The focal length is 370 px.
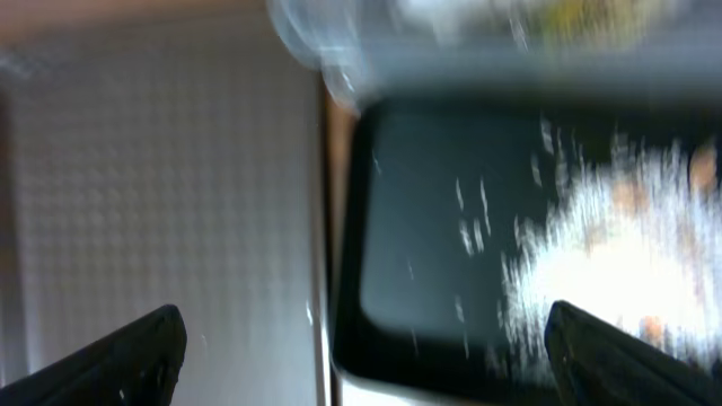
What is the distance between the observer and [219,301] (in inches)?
11.34

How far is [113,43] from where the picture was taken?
0.953 ft

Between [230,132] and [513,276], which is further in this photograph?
[230,132]

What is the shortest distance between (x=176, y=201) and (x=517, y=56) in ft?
0.865

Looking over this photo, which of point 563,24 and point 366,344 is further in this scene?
point 366,344

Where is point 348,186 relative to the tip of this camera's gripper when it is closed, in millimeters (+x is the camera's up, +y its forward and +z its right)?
(45, 161, -7)

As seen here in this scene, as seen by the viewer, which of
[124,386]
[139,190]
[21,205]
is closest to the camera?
[124,386]

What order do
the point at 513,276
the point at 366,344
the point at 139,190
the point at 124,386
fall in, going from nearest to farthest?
1. the point at 124,386
2. the point at 513,276
3. the point at 366,344
4. the point at 139,190

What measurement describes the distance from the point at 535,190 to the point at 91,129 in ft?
1.143

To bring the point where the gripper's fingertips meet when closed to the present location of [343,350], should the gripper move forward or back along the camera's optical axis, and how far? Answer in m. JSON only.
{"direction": "forward", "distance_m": 0.151}

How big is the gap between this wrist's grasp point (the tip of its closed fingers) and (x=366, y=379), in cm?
16.2

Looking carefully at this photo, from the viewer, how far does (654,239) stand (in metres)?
0.223

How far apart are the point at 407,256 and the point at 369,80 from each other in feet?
0.405

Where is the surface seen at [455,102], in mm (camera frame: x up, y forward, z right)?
(64, 234, 62)

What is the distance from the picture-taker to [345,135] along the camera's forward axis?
0.259m

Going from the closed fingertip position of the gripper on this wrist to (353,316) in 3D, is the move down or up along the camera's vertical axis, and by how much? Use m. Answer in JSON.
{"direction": "down", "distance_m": 0.048}

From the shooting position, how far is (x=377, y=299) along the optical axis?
263 millimetres

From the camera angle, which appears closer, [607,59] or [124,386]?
[124,386]

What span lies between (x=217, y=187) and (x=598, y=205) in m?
0.267

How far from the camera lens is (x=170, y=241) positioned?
0.294 m

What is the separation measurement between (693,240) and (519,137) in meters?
0.119

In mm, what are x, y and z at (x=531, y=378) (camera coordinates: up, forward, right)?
(-119, 244, 117)

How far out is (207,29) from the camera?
274mm

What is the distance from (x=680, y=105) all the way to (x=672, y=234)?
77 millimetres

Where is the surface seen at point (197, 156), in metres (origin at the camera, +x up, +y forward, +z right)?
(0.035, 0.285, -0.125)

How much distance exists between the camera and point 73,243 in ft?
1.028

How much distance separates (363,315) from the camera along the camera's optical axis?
26.5 centimetres
